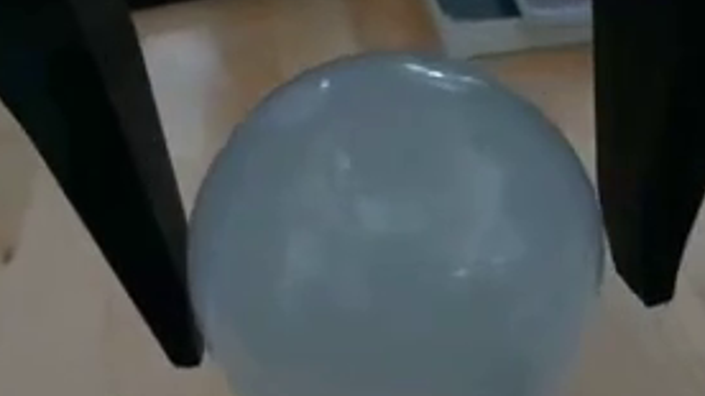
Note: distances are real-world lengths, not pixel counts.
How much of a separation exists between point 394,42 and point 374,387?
38.7 centimetres

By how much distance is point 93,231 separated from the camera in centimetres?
11.9

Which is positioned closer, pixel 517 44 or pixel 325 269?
pixel 325 269

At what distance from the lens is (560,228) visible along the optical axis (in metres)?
0.12

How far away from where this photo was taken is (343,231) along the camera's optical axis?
0.11 metres

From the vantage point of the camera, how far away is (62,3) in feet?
0.35

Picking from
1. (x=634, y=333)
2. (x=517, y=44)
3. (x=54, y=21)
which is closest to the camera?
(x=54, y=21)

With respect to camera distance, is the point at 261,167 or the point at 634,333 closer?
the point at 261,167

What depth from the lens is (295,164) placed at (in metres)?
0.11

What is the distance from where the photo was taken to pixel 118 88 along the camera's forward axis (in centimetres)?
11.7

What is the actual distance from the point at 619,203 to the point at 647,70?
2.1 centimetres

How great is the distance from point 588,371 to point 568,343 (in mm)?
169

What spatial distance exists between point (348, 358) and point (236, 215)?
0.03 metres

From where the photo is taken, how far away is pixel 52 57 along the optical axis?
0.357 feet

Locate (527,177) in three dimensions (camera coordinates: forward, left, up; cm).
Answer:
(11.5, -2.3, 0.2)

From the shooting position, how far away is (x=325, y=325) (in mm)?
109

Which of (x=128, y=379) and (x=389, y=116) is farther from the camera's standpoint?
(x=128, y=379)

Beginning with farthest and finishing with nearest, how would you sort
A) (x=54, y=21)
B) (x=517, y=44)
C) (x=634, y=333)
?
(x=517, y=44)
(x=634, y=333)
(x=54, y=21)

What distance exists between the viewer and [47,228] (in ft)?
1.22

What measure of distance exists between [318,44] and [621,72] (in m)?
0.37

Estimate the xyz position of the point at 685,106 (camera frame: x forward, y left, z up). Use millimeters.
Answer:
(121, -45, 12)

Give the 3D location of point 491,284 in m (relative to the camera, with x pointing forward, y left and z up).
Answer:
(0.109, -0.018, -0.011)
